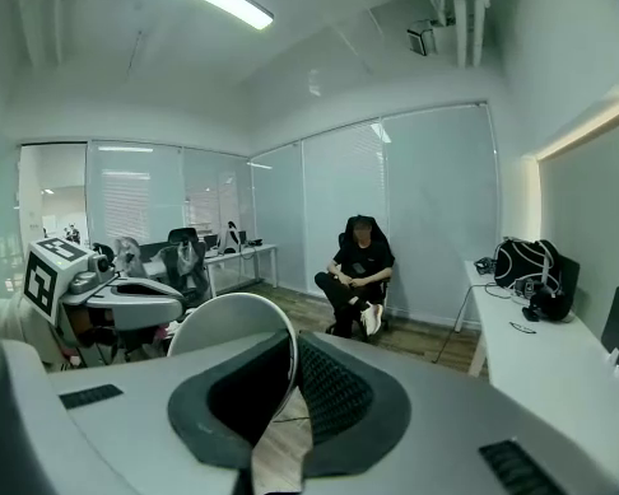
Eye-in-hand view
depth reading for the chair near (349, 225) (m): 2.08
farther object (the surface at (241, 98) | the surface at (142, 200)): surface at (241, 98)
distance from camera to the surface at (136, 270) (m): 0.98
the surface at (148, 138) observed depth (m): 1.79
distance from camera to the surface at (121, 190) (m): 1.68
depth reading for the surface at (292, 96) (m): 2.40
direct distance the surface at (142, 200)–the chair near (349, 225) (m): 2.57
